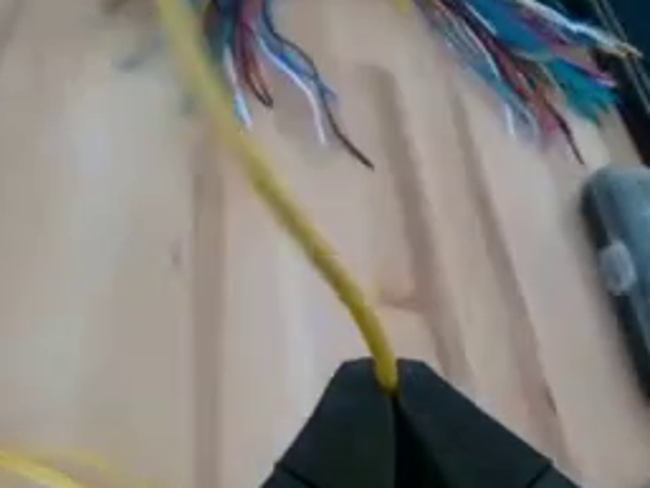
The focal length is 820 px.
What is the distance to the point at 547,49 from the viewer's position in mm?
560

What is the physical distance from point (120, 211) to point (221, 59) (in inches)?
4.71

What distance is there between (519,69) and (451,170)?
127 mm

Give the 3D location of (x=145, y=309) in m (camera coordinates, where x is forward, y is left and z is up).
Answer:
(0.322, 0.070, -0.026)

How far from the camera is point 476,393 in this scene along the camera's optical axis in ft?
1.192

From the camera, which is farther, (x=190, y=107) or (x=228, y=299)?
(x=190, y=107)

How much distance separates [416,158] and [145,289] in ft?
0.610

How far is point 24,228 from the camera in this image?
32.3 cm

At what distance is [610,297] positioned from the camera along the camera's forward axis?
1.448 feet

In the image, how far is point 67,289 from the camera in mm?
313

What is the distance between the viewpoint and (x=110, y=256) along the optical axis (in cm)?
33.0

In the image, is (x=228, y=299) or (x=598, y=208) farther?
(x=598, y=208)

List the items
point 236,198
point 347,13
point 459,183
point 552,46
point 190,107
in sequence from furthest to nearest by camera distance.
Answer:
point 552,46
point 347,13
point 459,183
point 190,107
point 236,198

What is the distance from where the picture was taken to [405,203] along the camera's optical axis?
0.424 meters

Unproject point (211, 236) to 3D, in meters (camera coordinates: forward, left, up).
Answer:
(0.359, 0.050, 0.003)

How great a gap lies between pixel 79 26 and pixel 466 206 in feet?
0.720

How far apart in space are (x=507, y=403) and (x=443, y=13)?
29.5 cm

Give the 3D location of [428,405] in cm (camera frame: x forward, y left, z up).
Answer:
(8.7, -1.1, -1.7)

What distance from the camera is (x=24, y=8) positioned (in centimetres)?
40.1

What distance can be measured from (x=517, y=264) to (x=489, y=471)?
0.368 metres

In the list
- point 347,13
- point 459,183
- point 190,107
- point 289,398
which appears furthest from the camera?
point 347,13

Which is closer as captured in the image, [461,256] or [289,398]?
[289,398]

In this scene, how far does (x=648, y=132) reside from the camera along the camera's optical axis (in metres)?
0.544
